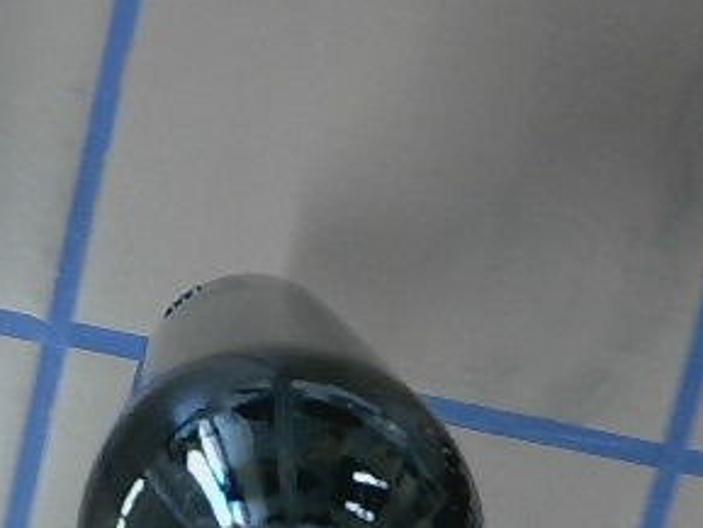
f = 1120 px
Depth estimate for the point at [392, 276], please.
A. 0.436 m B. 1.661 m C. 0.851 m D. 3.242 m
A. 0.436 m

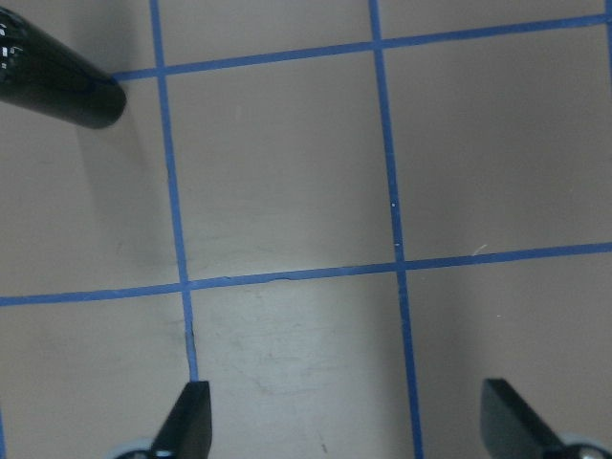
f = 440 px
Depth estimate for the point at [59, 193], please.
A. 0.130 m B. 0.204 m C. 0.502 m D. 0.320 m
C. 0.502 m

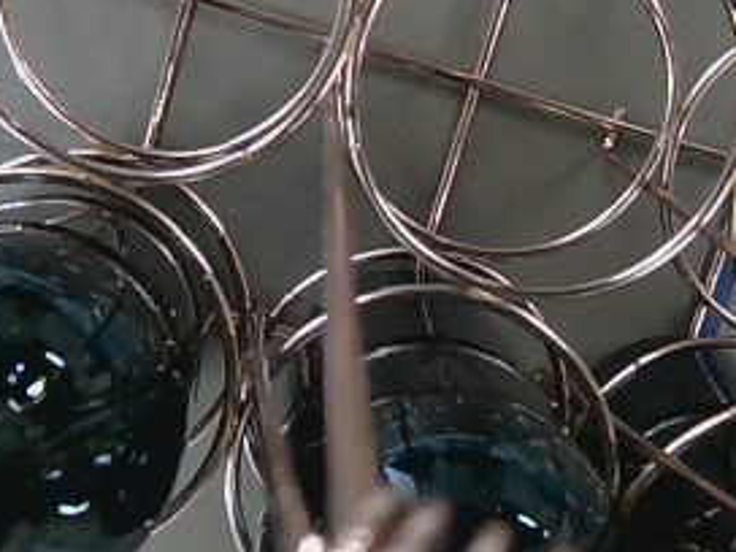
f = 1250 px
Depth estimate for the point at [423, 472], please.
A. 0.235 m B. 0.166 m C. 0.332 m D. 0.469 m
A. 0.235 m

